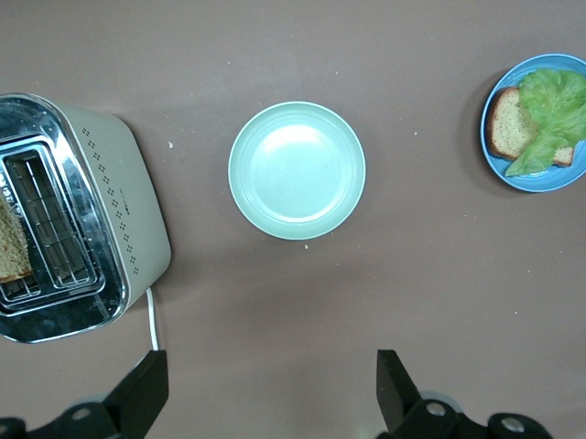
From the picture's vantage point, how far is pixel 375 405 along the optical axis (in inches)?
24.28

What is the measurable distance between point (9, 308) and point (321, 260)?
39.3 cm

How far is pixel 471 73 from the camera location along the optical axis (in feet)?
1.712

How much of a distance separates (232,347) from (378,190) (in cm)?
34.8

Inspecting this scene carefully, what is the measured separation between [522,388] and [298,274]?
0.453 m

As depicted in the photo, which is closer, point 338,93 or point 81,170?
point 81,170

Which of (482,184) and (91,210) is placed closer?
(91,210)

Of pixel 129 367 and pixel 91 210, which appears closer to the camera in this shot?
pixel 91 210

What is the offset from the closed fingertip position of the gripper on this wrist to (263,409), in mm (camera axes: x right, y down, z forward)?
(-46, 258, 443)

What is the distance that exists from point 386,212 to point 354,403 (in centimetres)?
33.9

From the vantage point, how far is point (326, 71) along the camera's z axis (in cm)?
51.1

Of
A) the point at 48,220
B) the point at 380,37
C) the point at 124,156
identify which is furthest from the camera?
the point at 380,37

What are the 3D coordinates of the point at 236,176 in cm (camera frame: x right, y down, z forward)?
(-8.6, -6.9, 51.7)

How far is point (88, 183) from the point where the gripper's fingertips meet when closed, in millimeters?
289

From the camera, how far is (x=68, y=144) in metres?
0.343

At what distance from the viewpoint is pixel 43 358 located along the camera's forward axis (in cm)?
56.9

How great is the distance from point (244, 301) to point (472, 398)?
441 millimetres

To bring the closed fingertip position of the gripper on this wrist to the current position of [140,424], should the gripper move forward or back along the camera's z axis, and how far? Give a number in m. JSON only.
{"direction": "back", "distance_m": 0.040}

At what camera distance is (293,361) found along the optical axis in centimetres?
59.3

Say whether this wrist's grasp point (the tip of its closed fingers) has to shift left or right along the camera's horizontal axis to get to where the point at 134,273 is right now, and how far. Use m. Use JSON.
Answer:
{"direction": "left", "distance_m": 0.171}

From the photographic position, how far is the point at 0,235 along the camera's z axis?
1.152 ft

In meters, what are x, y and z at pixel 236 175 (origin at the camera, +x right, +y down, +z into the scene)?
(-0.086, -0.070, 0.517)

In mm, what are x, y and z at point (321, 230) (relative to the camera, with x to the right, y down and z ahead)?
(39, 11, 536)

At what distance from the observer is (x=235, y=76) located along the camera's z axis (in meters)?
0.507

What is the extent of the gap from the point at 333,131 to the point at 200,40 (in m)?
0.227

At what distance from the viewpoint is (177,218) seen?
53.9 cm

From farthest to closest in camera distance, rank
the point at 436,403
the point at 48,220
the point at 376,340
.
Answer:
the point at 376,340, the point at 48,220, the point at 436,403
